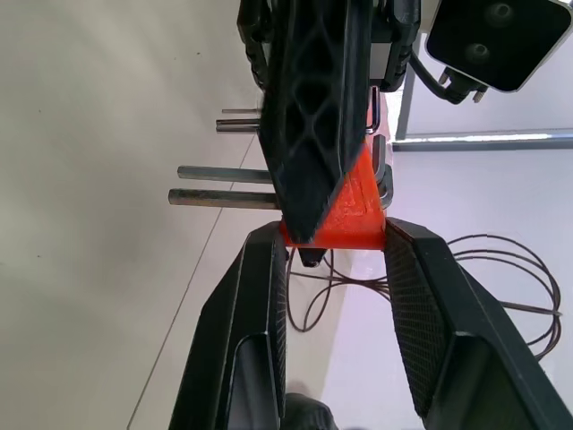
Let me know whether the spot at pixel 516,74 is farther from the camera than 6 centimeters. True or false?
true
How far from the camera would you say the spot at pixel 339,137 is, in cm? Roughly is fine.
The camera is 8 centimeters from the spot at pixel 339,137.
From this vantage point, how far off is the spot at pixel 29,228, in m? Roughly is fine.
I'd estimate 0.18 meters.
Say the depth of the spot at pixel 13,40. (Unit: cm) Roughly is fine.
17 centimeters or so.
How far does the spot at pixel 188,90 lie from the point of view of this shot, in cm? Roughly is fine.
29 centimeters.
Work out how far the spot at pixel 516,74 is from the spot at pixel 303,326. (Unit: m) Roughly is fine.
0.45 meters
